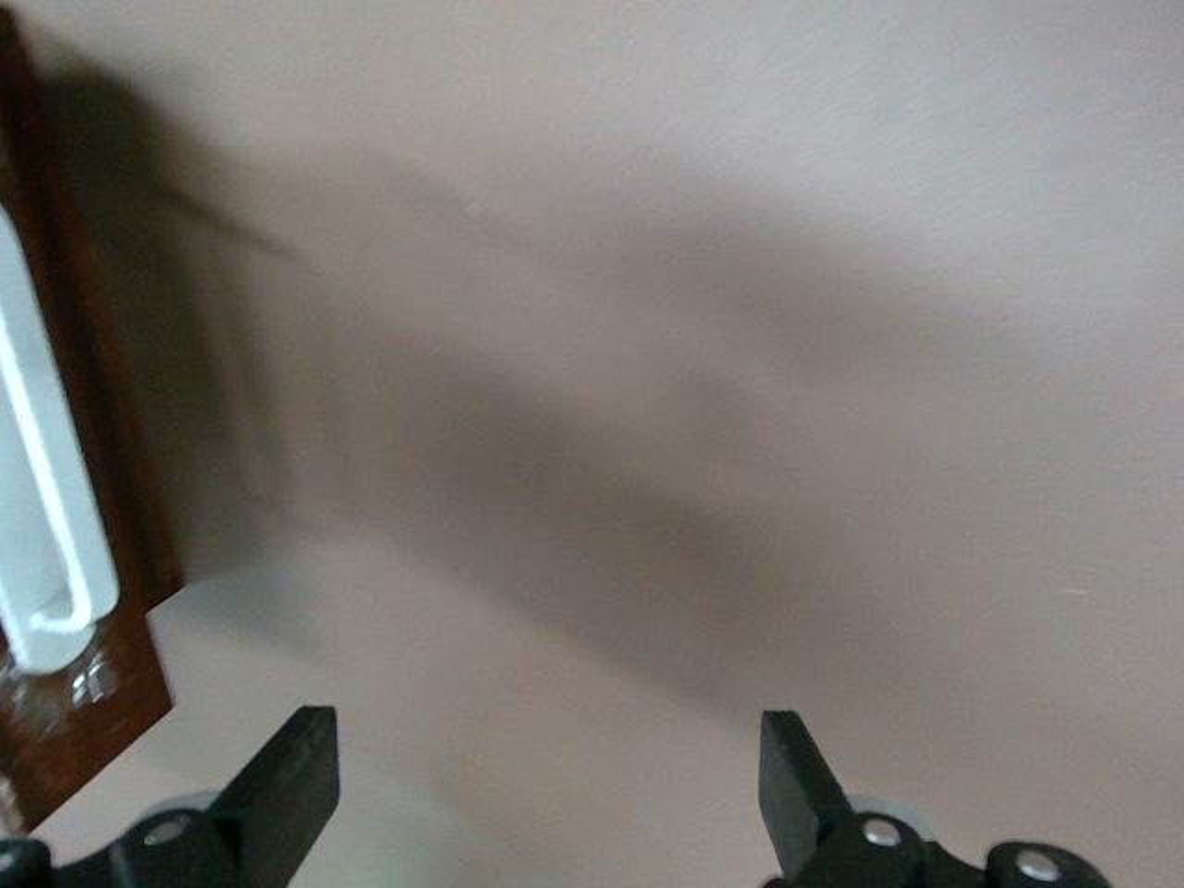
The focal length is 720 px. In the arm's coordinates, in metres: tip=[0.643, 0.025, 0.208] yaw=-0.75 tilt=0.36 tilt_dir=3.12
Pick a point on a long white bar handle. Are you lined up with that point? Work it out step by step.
Long white bar handle: pixel (45, 461)
Where the gripper would land: (684, 402)
Error right in the image ~ -0.222 m
Error up in the image ~ 0.005 m (measured in the arm's xy plane; from this camera angle, the point appears below the landing spot)
Image right, in the arm's axes = (cos(yaw), sin(yaw)) = (cos(-0.75), sin(-0.75)) = (0.732, -0.682)
Image up, in the arm's axes = (-sin(yaw), cos(yaw)) = (0.682, 0.732)
Move = error right * image right + error up * image up = -0.222 * (0.732, -0.682) + 0.005 * (0.682, 0.732) = (-0.159, 0.155) m
New position = tip + move = (0.643, 0.025) + (-0.159, 0.155) = (0.484, 0.180) m
Distance to move = sqrt((-0.159)**2 + 0.155**2) = 0.222 m
Lined up (within 0.02 m)? 0.222 >= 0.02, so no
